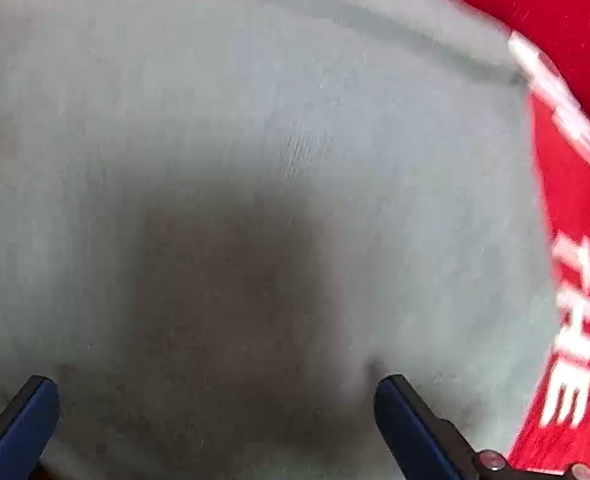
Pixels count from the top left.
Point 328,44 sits 18.9 cm from the camera.
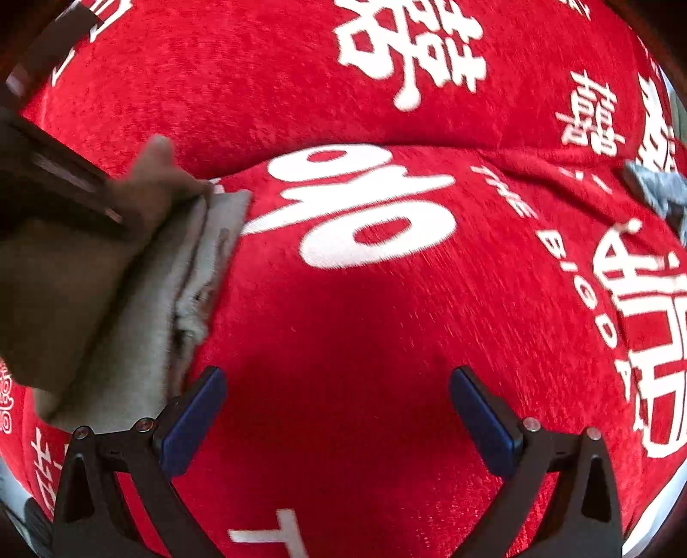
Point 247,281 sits 17.8 cm from the camera.
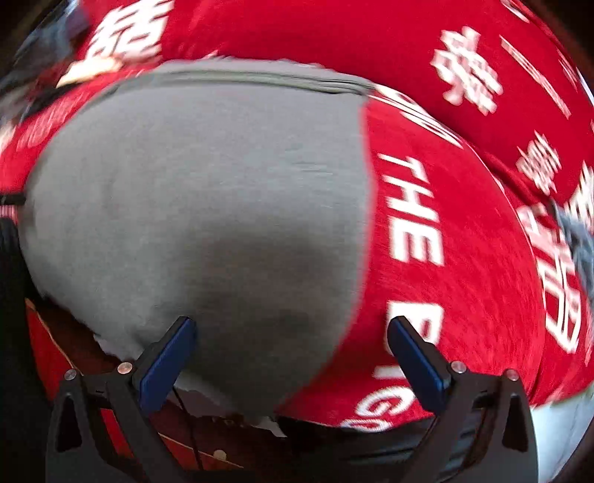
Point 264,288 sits 10.9 cm from the camera.
